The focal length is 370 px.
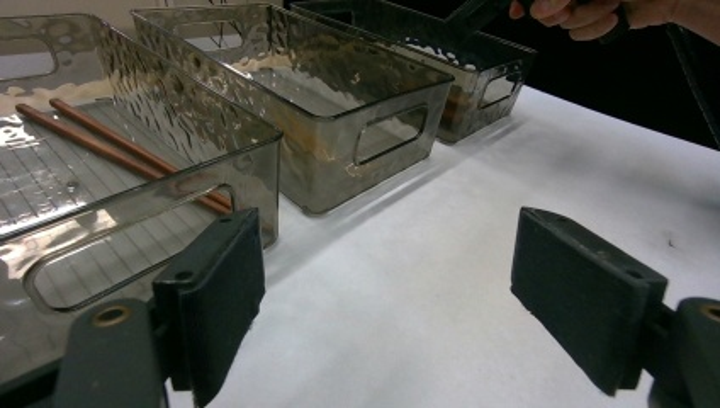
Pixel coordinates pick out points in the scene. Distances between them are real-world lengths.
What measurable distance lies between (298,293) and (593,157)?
0.360m

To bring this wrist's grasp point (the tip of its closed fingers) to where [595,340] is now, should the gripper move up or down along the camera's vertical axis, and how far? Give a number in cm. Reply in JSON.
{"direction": "down", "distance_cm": 2.0}

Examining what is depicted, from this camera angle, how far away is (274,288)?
20.9 cm

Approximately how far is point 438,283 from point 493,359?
5.3 cm

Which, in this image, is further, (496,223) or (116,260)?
(496,223)

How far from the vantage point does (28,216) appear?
22.2 centimetres

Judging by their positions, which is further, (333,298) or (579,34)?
(579,34)

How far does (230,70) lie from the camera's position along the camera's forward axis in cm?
25.3

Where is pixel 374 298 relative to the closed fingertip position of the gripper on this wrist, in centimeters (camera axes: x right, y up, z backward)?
(-0.1, -4.7, -9.9)

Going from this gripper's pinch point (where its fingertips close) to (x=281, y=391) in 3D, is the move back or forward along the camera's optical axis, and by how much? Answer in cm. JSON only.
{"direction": "forward", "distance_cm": 5.1}

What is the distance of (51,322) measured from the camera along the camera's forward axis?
143 mm

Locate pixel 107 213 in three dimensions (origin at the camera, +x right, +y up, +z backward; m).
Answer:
(-0.095, -0.003, -0.138)

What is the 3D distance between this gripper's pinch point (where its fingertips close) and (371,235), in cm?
14.2

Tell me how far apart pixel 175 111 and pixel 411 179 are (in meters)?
0.191

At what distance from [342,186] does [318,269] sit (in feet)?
0.212

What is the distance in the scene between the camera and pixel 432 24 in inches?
19.33

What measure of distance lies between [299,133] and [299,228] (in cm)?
6.4

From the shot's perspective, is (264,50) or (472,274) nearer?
(472,274)

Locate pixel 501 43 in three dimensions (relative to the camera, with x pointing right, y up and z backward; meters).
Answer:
(0.170, 0.193, -0.438)

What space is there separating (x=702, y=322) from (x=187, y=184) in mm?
166

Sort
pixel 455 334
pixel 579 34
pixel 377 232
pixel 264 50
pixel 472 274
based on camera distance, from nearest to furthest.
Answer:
pixel 455 334
pixel 472 274
pixel 377 232
pixel 579 34
pixel 264 50

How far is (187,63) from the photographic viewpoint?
29.3cm

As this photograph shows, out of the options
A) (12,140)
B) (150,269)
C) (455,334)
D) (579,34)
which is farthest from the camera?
(579,34)

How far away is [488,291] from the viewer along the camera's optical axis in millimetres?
228

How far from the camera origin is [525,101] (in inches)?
20.05

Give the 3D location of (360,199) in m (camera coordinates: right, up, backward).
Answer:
(0.001, 0.004, -0.283)

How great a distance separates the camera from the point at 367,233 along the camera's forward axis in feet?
0.836
